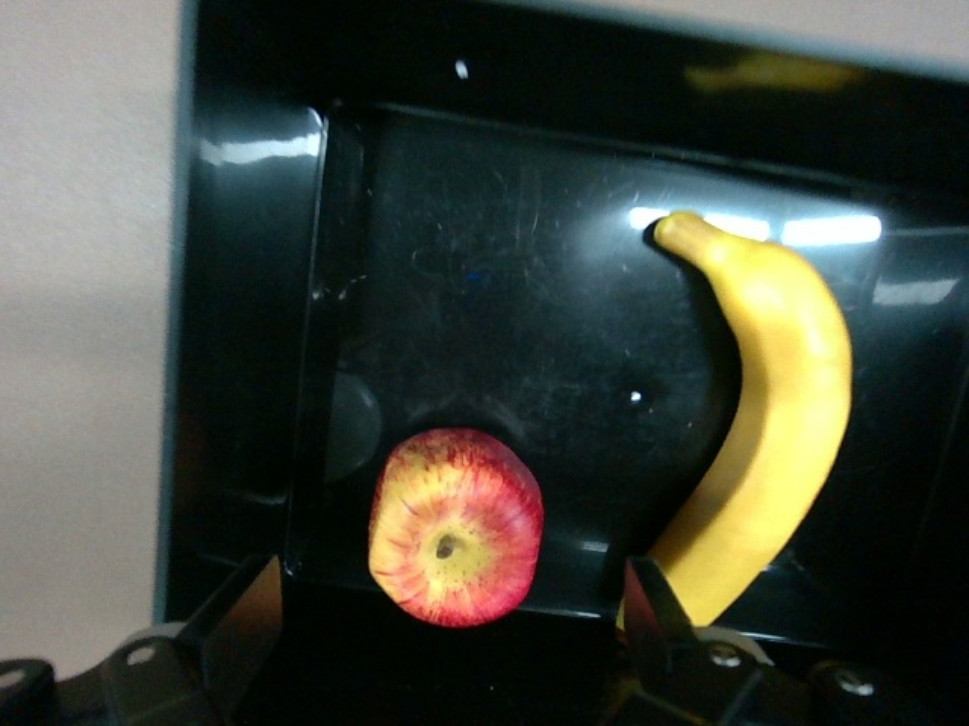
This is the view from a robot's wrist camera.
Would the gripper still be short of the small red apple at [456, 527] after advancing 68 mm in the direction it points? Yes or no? No
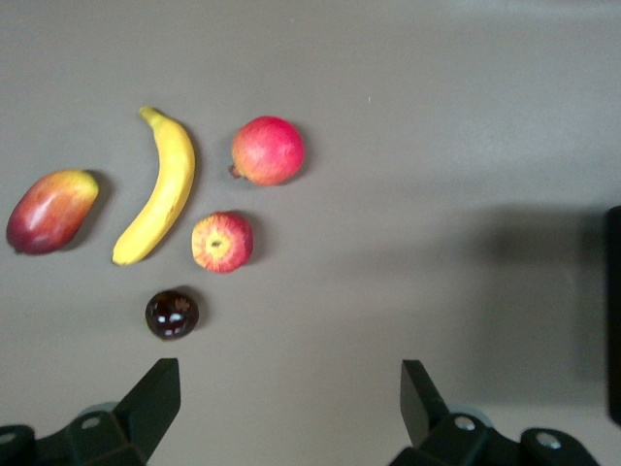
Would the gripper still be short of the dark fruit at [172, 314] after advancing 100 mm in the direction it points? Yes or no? Yes
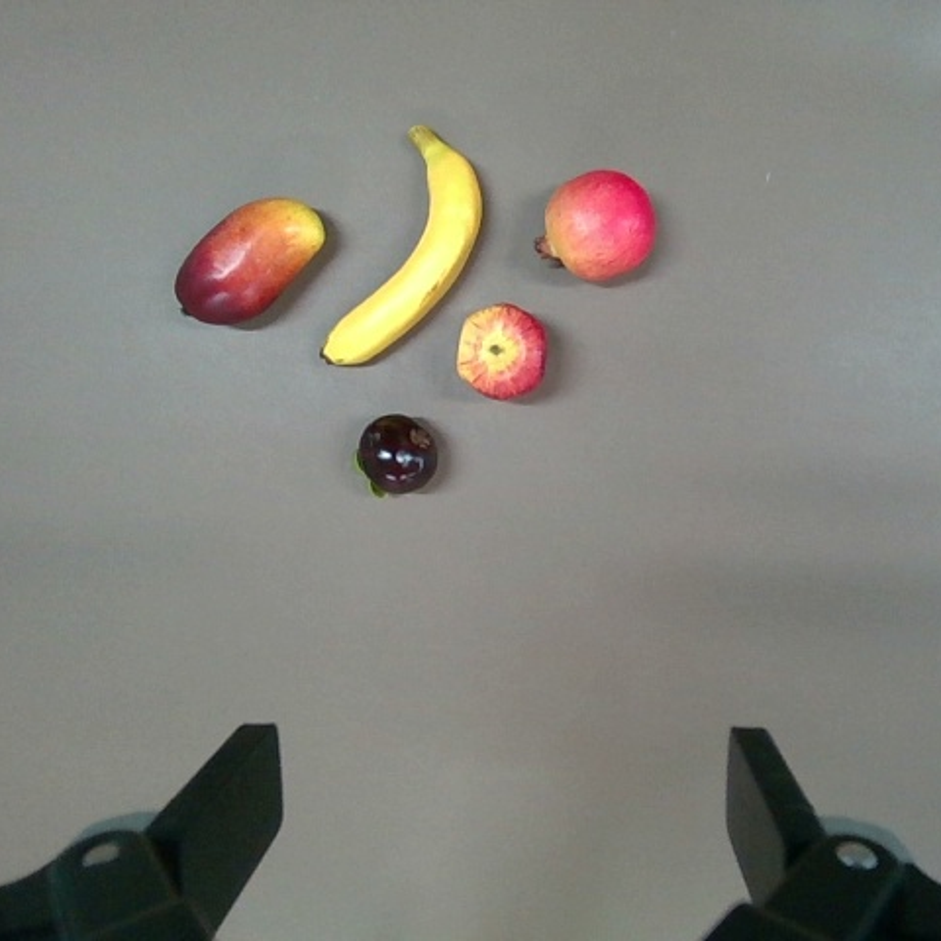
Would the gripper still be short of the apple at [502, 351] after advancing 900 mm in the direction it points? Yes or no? No
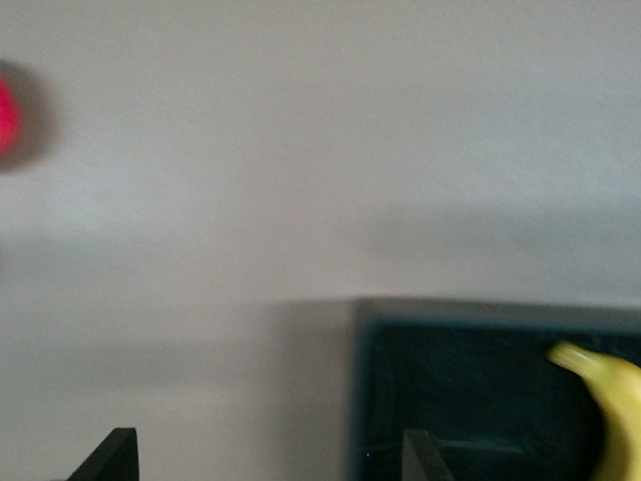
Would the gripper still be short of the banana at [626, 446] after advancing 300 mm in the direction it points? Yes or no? No
